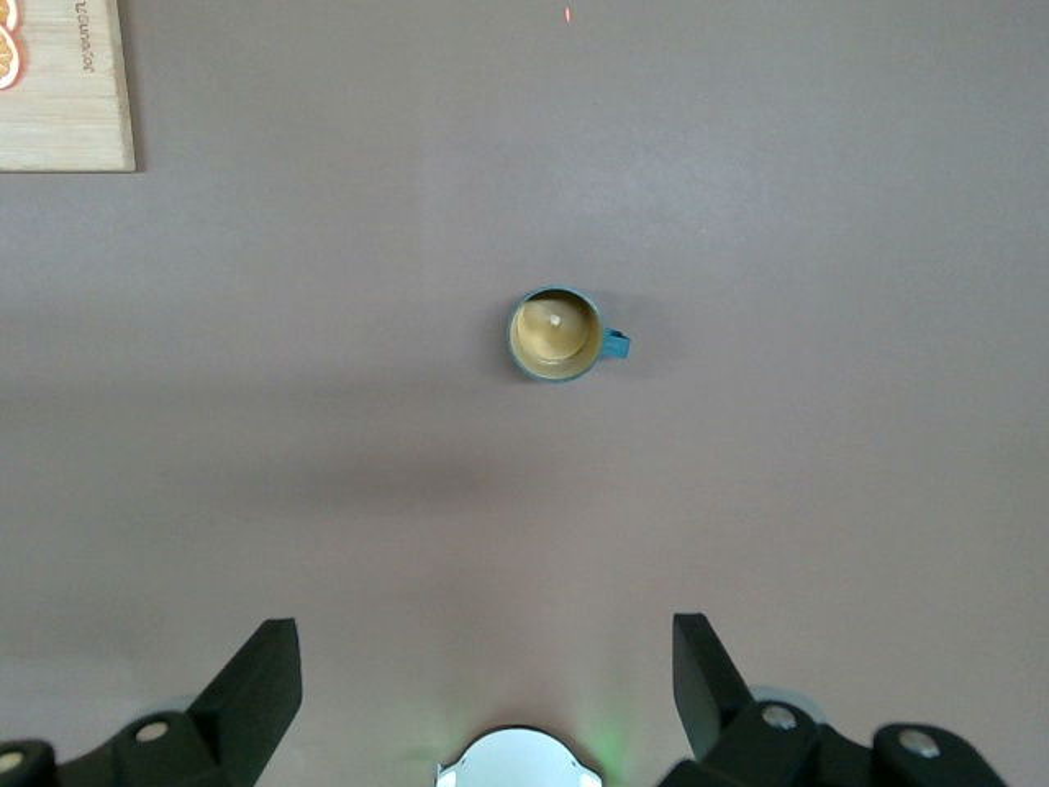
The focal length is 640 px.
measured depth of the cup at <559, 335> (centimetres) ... 62.6
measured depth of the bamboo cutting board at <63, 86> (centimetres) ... 58.0
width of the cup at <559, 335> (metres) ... 0.092
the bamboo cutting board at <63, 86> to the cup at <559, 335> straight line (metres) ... 0.514
